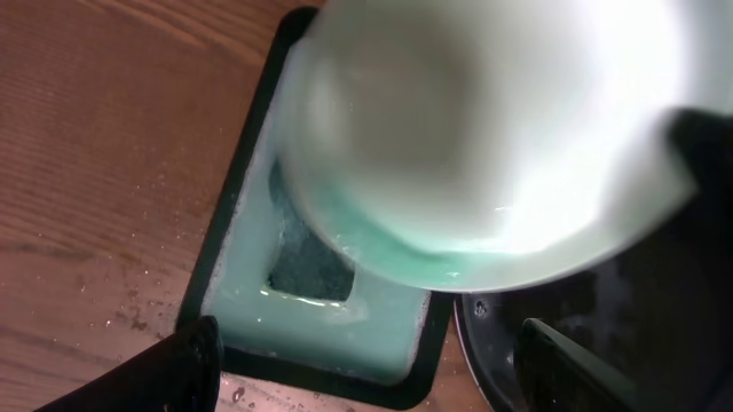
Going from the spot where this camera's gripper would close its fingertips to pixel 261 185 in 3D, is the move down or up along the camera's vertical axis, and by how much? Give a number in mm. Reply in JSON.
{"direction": "up", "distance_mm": 50}

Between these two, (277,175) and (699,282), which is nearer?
(277,175)

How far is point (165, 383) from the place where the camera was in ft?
0.233

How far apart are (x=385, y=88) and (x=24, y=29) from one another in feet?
0.964

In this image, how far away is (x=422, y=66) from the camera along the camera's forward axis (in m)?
0.165

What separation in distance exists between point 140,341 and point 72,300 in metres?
0.056

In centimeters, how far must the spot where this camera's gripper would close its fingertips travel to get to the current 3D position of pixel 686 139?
16.4

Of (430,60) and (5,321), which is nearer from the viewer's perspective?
(430,60)

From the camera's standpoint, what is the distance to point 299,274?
0.963ft

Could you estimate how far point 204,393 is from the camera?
87 mm

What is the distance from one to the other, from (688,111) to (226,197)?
278mm

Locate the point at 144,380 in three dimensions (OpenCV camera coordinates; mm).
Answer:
(-39, 30, 64)

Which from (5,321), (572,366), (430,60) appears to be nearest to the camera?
(572,366)

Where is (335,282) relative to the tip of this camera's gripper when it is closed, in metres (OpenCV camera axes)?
(-0.026, 0.027, 0.203)

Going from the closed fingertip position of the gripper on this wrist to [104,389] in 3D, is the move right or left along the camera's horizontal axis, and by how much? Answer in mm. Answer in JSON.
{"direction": "left", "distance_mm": 41}

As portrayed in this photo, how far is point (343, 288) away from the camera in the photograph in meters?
0.300

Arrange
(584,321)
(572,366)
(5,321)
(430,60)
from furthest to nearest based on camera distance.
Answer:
(584,321), (5,321), (430,60), (572,366)

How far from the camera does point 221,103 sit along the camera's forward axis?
0.979ft

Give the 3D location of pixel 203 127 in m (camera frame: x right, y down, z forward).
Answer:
(-0.132, -0.063, 0.294)

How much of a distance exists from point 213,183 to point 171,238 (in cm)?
5.2

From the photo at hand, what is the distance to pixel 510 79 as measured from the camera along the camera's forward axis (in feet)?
0.543

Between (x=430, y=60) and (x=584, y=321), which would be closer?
(x=430, y=60)

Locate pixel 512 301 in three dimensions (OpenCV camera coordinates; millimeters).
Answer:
(128, 85, 330)

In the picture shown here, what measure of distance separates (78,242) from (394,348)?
25.4 cm

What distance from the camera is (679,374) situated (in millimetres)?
358

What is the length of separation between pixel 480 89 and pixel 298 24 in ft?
0.590

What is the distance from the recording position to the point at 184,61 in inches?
11.63
